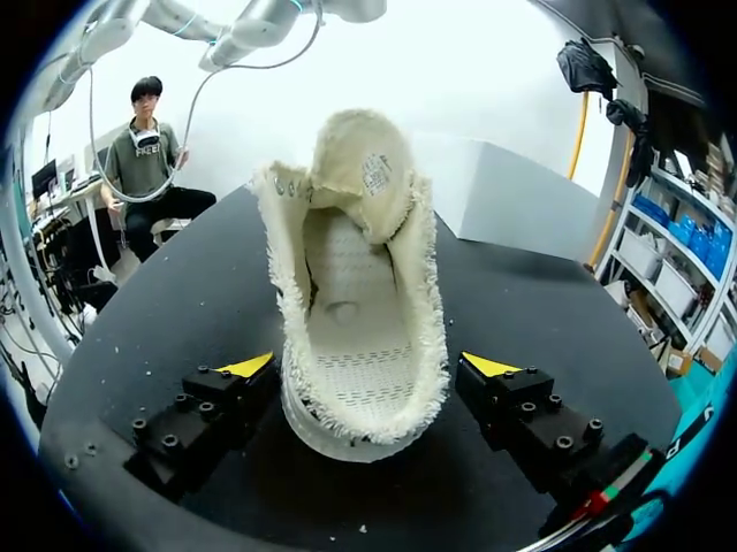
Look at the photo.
What depth would a depth sensor at the camera report for the shoe seen at (355, 299), in cm? 16.1cm
Tell me if the point at (487, 236) is nearer to the camera than 80cm. yes
is the point at (279, 181) further away than 20cm from cam no
What distance is the point at (489, 152) from the camera at, in cm? 25.2cm
Quick one: depth of the point at (278, 239), in cm? 10.2cm
How far is the point at (278, 206) from where the picture was taken, in cm? 11.1cm
